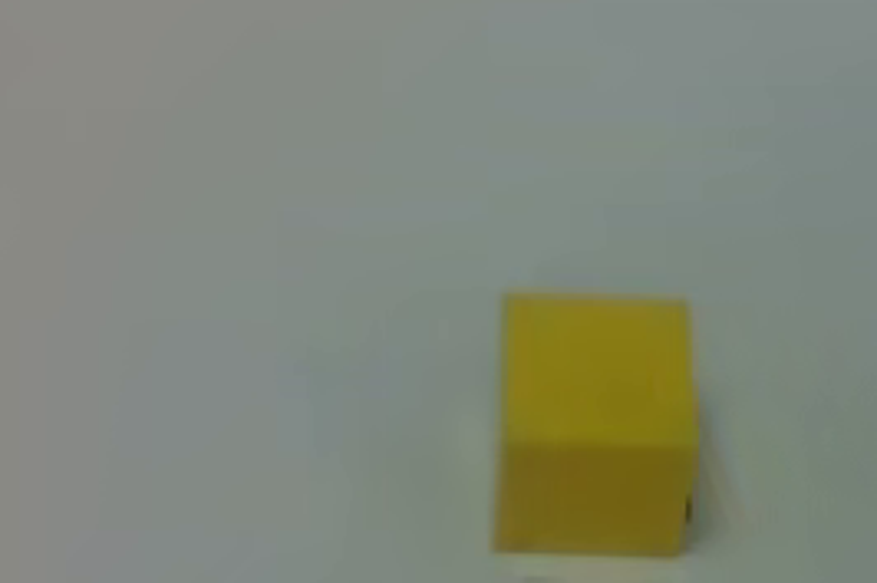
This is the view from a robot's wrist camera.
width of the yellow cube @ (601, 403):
3.9 cm
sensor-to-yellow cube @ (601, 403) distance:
40.7 cm
